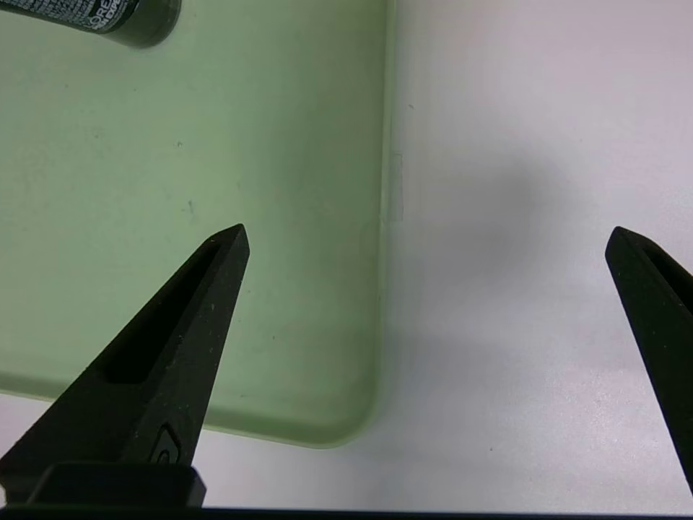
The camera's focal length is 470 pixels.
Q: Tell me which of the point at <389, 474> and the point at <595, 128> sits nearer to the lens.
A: the point at <595, 128>
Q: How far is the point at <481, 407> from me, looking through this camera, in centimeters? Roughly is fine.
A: 21 cm
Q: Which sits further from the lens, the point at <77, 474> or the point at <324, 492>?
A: the point at <324, 492>
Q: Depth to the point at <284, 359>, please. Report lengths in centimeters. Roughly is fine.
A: 24 cm
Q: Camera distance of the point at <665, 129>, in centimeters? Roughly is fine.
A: 18 cm
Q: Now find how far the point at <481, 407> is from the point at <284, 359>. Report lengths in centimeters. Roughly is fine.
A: 10 cm
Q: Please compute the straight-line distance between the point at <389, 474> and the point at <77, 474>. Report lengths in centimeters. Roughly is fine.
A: 19 cm
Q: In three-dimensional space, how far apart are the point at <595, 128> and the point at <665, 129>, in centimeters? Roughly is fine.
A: 3 cm
